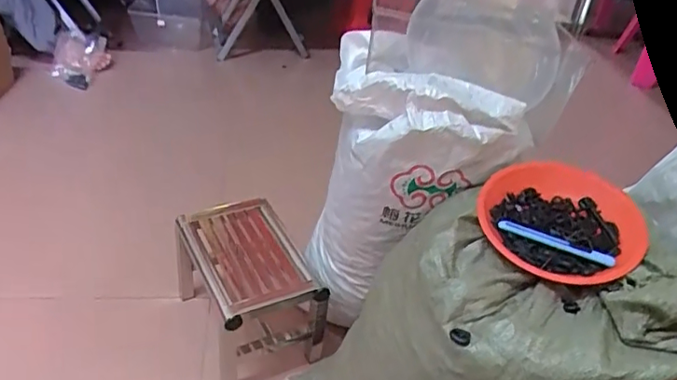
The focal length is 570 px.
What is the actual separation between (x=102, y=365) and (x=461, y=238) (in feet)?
3.69

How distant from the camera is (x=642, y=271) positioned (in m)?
0.64

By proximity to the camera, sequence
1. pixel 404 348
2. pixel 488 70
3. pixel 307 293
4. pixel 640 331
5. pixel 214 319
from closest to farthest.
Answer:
pixel 640 331 → pixel 404 348 → pixel 307 293 → pixel 488 70 → pixel 214 319

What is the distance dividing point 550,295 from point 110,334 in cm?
111.1

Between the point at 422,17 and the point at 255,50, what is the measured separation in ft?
5.37

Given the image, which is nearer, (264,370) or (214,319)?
(264,370)

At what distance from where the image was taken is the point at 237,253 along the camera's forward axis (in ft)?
3.99

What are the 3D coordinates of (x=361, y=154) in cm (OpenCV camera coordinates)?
(3.3, -5.2, 82.9)

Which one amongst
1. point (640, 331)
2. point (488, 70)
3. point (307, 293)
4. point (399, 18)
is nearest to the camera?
point (640, 331)

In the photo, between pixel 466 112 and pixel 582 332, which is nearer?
pixel 582 332

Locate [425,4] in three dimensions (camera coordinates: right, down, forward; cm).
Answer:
(13.5, -28.8, 88.1)

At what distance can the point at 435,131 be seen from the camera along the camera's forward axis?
75.3 centimetres

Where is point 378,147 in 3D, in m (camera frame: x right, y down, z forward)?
(0.056, -0.060, 0.808)

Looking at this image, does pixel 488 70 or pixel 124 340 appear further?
pixel 124 340

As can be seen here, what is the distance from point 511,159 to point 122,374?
1.14 metres

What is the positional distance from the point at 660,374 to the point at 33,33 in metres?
2.29

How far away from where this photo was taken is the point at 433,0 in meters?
0.89

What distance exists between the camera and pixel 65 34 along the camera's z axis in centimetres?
219.7

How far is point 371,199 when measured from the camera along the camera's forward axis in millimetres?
850

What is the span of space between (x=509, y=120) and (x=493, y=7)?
15.07 inches

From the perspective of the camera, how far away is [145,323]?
1349 mm

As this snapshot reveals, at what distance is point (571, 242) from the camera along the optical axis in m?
0.68

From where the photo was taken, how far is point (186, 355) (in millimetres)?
1377
